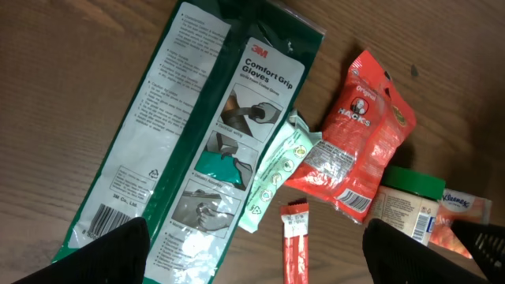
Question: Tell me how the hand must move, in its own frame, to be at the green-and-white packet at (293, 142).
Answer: Move 40 mm right, 40 mm down and 158 mm forward.

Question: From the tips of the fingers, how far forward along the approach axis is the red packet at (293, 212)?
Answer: About 150 mm along the axis.

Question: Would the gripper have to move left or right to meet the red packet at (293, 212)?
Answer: Right, judging by the image.

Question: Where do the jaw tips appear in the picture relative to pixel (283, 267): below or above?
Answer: In the picture, the jaw tips are above pixel (283, 267).

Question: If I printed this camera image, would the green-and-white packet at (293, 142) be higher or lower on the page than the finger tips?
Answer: In the camera image, the green-and-white packet at (293, 142) appears higher than the finger tips.

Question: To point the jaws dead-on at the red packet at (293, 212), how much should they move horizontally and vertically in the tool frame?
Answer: To center the red packet at (293, 212) on the tool axis, the gripper moves 44 mm right and 123 mm down.

